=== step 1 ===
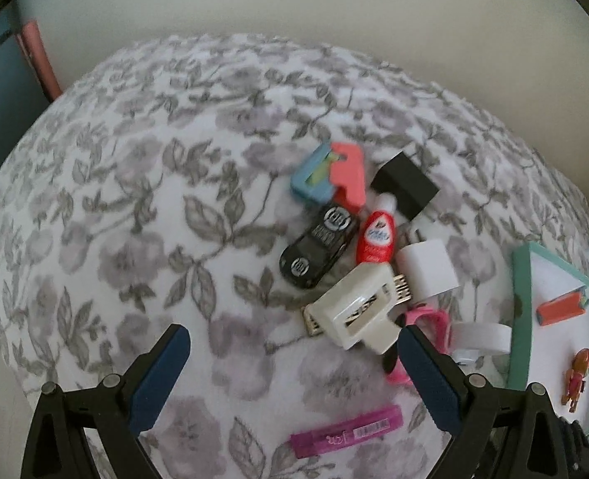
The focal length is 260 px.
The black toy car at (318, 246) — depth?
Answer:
about 168 millimetres
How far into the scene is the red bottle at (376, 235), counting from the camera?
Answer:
about 180 millimetres
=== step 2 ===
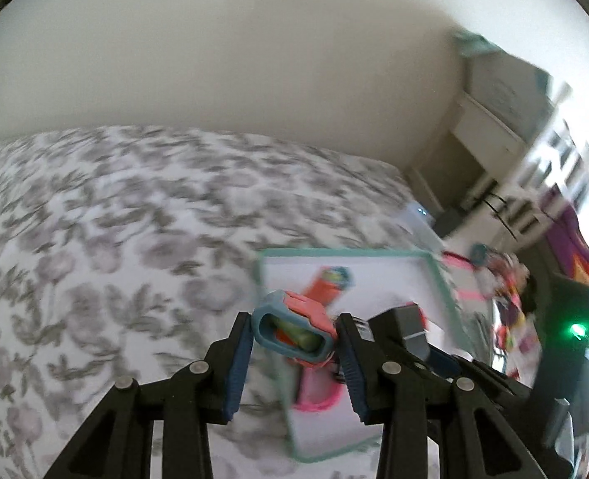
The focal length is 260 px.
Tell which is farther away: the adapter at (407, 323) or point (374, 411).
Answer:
the adapter at (407, 323)
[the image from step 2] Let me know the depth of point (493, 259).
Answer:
about 450 millimetres
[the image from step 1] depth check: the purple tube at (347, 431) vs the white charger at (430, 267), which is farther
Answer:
the white charger
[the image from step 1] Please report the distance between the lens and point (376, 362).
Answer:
about 157 millimetres
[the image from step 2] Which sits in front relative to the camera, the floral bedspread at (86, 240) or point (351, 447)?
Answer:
point (351, 447)
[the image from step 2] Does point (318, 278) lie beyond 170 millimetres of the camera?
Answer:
yes
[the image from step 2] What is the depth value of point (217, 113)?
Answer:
about 446 millimetres
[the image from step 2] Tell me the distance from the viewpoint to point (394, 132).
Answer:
about 549 millimetres
